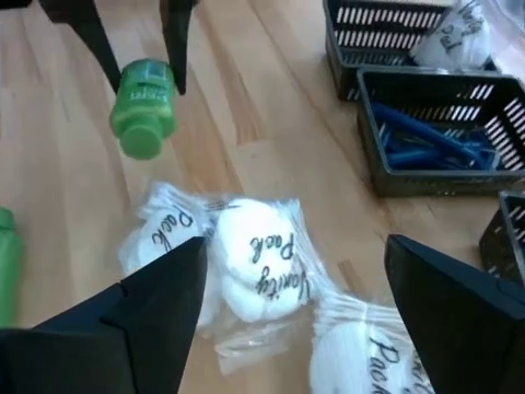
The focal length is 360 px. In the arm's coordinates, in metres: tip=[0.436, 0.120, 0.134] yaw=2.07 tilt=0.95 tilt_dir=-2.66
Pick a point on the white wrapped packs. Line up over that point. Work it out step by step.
White wrapped packs: pixel (249, 268)
Spot straight below the gripper: (280, 347)
Gap right in the image ≈ -0.021 m
Gap up in the image ≈ 0.037 m
Image right, in the arm's axes = (cos(yaw), sin(yaw)) = (cos(2.07), sin(2.07)) = (-0.479, 0.878)
Image up, in the arm's axes = (-sin(yaw), cos(yaw)) = (-0.878, -0.479)
Move = gap right * image right + gap up * image up = -0.021 * (-0.479, 0.878) + 0.037 * (-0.878, -0.479) = (-0.022, -0.036) m
New position = tip + move = (0.436, 0.120) + (-0.022, -0.036) = (0.414, 0.084) m
Distance to move = sqrt((-0.022)^2 + (-0.036)^2) = 0.042 m
Already lined up (within 0.02 m)? 0.042 >= 0.02, so no
